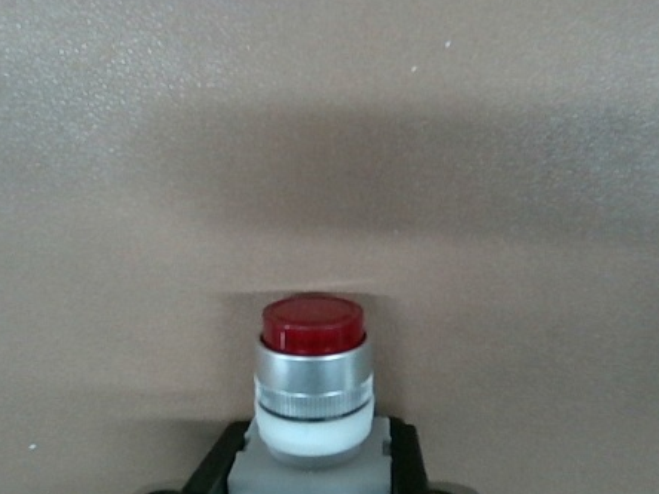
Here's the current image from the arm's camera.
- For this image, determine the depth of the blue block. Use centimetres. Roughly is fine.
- I can't answer that: there isn't a blue block in the photo.
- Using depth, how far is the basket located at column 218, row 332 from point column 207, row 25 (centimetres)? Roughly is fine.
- I don't see the basket anywhere in the frame.
- Give the pixel coordinates of a button block.
- column 312, row 401
